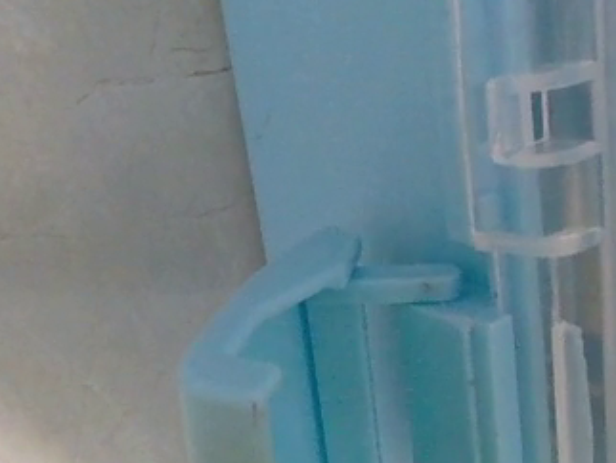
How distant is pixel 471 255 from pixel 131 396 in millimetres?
79

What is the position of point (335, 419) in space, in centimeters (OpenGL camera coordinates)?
(0.4, -2.6, -10.5)

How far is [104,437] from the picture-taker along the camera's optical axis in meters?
0.143

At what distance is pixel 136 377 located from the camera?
146mm

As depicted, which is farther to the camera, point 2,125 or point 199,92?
point 199,92

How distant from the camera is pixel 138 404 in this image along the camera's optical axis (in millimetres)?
147

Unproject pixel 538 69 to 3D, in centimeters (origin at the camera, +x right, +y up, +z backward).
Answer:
(2.6, 1.8, -8.7)

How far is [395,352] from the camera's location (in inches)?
4.06

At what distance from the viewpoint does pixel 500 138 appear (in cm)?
8.8

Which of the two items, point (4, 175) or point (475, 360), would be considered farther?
point (4, 175)

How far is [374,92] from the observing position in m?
0.110

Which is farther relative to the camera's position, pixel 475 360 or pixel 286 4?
pixel 286 4

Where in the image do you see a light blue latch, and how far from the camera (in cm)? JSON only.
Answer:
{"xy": [232, 425], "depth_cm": 7.6}

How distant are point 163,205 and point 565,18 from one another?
0.083m

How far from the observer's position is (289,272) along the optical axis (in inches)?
3.84

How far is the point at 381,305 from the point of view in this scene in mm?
103

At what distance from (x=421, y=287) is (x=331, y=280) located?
12mm

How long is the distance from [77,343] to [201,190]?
3.8 centimetres
